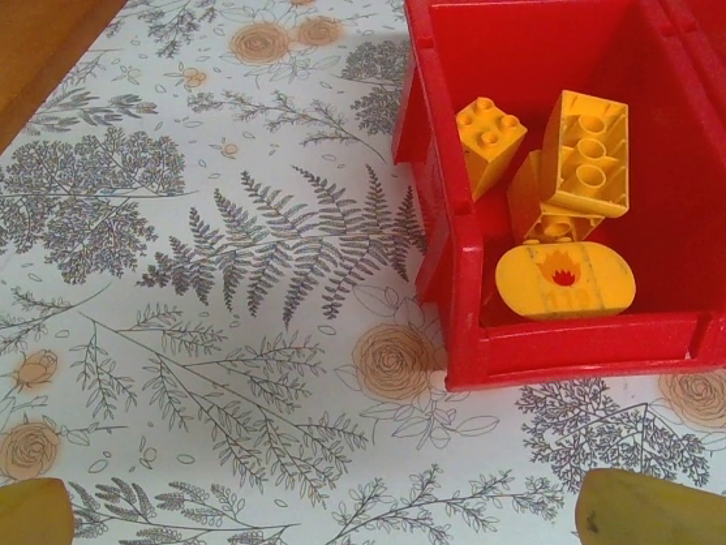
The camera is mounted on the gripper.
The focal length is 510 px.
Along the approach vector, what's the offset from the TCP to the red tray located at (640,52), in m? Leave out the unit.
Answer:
0.201
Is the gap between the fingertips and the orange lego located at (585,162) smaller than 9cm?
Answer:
Nope
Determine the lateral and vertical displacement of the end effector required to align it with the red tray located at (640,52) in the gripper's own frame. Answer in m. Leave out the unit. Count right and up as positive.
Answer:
(0.153, 0.079)
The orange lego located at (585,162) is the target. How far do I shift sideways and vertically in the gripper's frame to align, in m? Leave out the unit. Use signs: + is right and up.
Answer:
(0.120, 0.034)
